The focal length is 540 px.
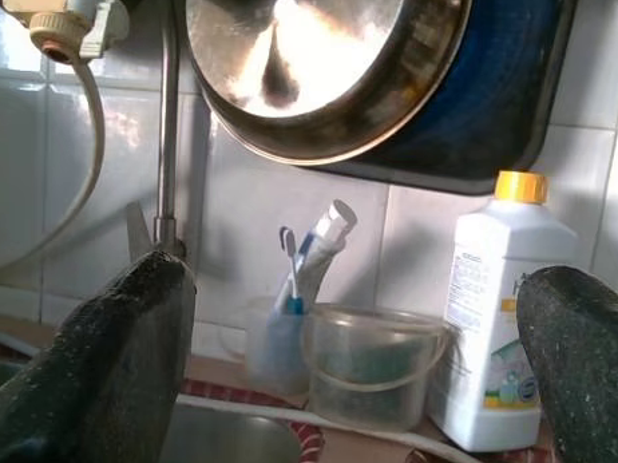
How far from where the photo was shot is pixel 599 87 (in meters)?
0.48

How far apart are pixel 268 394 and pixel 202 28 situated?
1.115ft

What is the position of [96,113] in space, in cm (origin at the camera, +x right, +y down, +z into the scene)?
(-18.5, -10.3, 47.2)

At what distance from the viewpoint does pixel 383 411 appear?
16.64 inches

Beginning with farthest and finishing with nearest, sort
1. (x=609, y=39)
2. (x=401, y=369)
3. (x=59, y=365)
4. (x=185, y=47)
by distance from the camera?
(x=185, y=47) → (x=609, y=39) → (x=401, y=369) → (x=59, y=365)

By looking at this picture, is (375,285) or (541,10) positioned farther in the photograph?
(375,285)

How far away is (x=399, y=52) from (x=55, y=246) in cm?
43.3

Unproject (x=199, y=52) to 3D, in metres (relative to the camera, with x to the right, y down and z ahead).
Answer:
(-0.099, -0.162, 0.494)

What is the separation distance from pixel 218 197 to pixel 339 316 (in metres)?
0.20

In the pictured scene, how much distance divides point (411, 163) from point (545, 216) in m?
0.12

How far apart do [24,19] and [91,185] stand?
0.643ft

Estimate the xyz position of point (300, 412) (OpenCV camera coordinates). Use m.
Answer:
(-0.007, 0.156, 0.456)

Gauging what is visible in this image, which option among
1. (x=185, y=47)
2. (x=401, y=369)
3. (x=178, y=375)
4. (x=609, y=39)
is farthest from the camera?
(x=185, y=47)

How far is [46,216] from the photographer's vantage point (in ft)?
2.00

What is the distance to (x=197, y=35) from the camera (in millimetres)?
494

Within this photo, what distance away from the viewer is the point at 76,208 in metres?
0.56

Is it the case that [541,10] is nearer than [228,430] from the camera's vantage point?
Yes

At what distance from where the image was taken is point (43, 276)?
2.021 ft

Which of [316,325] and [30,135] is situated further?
[30,135]

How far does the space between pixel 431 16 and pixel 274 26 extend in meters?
0.13

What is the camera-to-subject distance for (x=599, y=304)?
0.08 metres

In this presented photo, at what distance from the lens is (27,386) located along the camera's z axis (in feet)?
0.19

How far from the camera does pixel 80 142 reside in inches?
23.31
